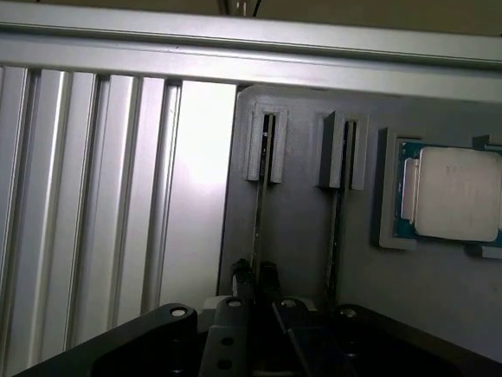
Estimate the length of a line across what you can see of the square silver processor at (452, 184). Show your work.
Physical size ≈ 4.3 cm
Edge pixels: (450, 239), (455, 148)
Size in pixels = √((455 - 450)² + (239 - 148)²) = 91 px
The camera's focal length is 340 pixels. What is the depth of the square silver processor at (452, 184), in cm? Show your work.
Depth = focal length × physical size / size in pixels = 340 × 4.3 / 91 = 16.1 cm
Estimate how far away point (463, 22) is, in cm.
98.1
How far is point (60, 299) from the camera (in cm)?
18.4
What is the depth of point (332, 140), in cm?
16.3
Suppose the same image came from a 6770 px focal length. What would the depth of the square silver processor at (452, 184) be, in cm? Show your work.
Depth = focal length × physical size / size in pixels = 6770 × 4.3 / 91 = 319.9 cm
